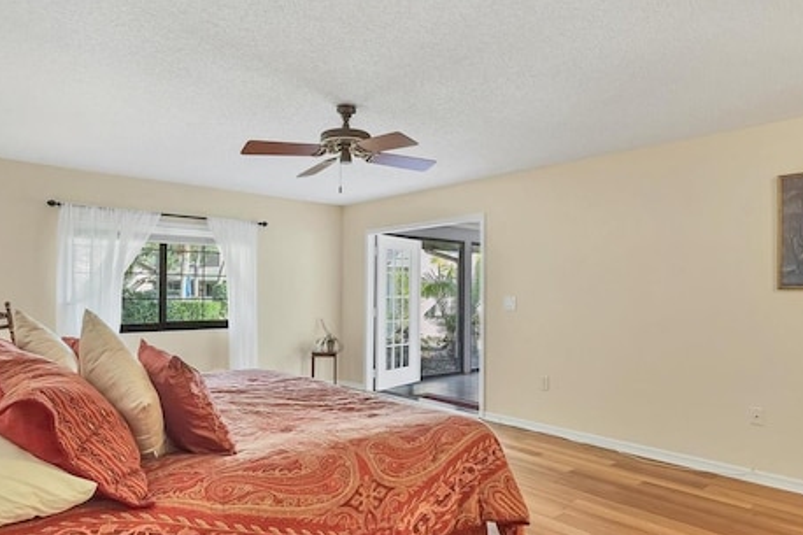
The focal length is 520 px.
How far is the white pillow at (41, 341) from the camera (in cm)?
210.0
